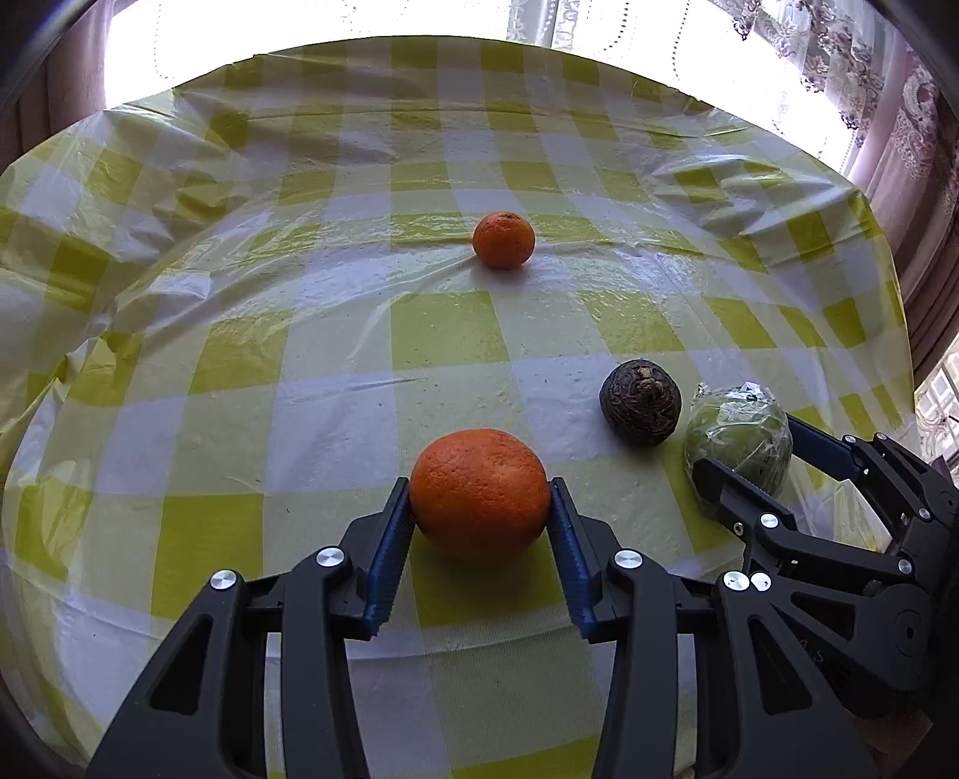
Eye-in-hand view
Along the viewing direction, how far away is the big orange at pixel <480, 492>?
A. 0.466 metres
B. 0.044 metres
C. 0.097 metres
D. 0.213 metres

C.

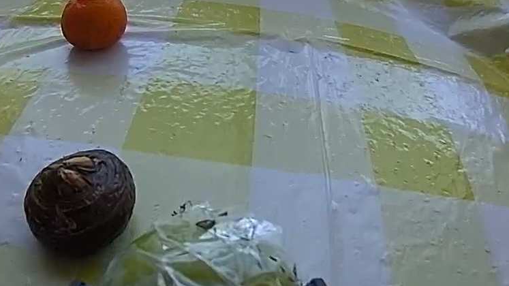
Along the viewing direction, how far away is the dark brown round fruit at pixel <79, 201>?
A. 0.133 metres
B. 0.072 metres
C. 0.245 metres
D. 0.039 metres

A.

